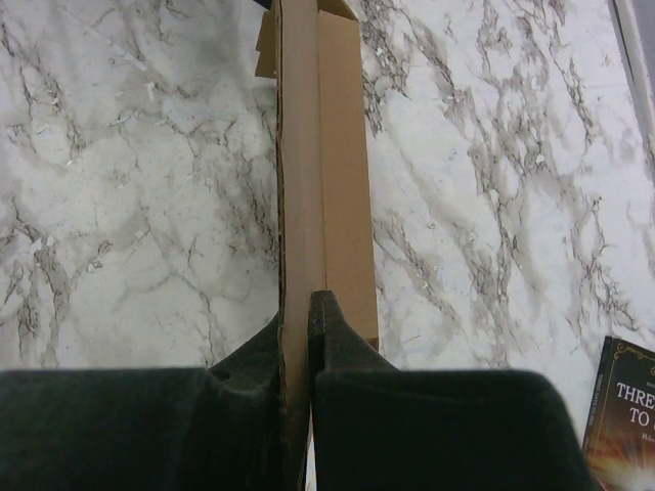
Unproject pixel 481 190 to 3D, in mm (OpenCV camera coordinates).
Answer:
(155, -58, 410)

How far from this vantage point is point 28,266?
0.32m

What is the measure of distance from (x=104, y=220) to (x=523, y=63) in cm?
45.4

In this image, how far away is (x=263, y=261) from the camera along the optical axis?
35.6 centimetres

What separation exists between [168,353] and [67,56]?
0.884 ft

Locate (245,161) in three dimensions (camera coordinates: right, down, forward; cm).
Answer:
(-7.6, -7.8, 36.4)

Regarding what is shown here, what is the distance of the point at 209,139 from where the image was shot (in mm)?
360

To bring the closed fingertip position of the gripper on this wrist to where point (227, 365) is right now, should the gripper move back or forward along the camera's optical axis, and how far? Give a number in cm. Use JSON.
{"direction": "back", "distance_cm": 6.9}

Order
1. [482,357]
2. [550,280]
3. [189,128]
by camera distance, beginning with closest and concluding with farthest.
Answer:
[189,128] < [482,357] < [550,280]

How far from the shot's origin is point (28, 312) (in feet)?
1.03

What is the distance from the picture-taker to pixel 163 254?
0.34 m

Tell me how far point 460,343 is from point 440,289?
0.05m

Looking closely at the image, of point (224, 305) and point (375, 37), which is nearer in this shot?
point (224, 305)

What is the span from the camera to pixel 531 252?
0.41m

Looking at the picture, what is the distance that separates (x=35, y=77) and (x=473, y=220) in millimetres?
416

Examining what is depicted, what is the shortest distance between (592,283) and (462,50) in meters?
0.28

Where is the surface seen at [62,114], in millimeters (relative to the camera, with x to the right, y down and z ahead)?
(-226, -113, 338)

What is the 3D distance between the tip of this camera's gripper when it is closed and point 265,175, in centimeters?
23.8

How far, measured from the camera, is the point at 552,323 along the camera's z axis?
40.7 cm

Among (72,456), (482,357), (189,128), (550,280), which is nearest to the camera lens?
(72,456)

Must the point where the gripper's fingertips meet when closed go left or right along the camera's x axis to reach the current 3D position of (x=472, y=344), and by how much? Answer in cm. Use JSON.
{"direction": "right", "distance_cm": 14.4}

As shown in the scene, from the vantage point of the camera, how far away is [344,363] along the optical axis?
0.266 feet

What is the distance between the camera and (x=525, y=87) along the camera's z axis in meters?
0.44

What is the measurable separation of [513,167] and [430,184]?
0.324 ft

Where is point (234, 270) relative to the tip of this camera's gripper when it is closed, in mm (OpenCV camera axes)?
(-75, 2, 201)

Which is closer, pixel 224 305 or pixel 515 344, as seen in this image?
pixel 224 305
